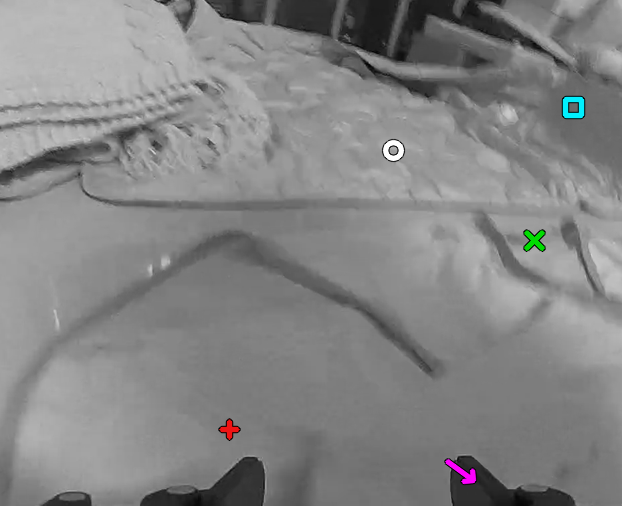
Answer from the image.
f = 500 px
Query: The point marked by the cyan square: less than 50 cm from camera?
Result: no
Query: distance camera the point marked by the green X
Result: about 41.9 cm
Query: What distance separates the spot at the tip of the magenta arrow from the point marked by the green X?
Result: about 35.8 cm
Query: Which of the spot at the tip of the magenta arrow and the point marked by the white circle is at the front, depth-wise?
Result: the spot at the tip of the magenta arrow
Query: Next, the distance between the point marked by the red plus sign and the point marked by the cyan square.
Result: about 69.2 cm
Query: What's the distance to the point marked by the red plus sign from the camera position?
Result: about 20.7 cm
